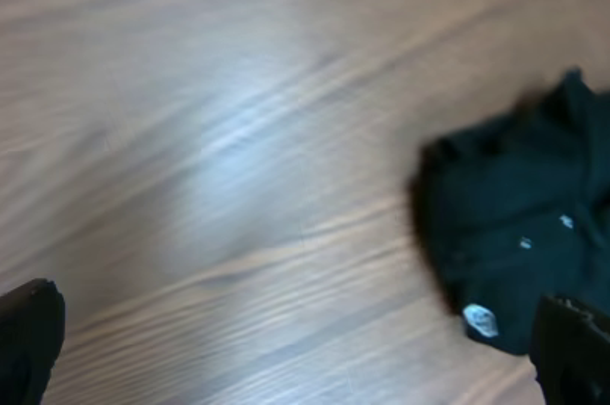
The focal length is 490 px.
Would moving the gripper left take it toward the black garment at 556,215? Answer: no
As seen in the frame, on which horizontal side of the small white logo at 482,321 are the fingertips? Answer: left
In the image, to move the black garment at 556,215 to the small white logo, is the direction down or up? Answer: down
